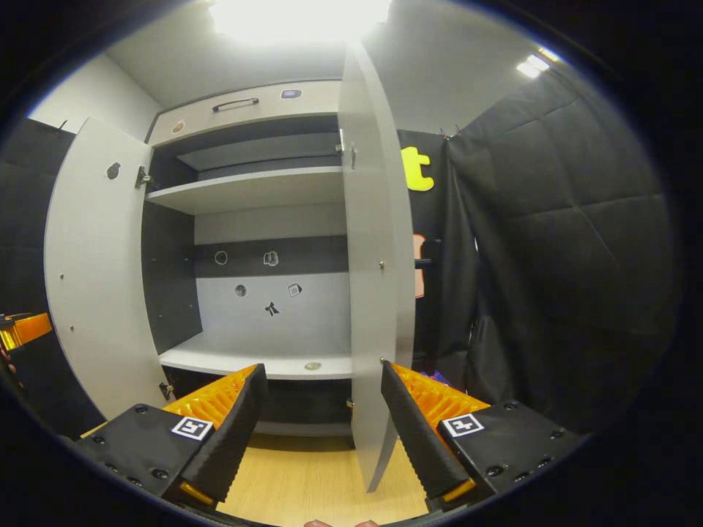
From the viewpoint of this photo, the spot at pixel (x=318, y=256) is 0.690 metres away.
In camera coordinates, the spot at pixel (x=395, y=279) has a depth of 0.170 metres.
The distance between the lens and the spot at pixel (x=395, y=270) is 0.167 metres.
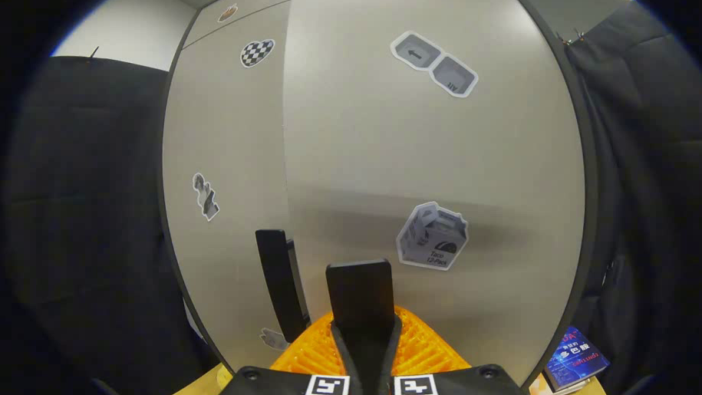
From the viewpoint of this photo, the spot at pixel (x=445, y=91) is 0.137 metres away.
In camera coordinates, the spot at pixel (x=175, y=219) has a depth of 0.280 metres.
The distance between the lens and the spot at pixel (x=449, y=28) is 0.131 metres.
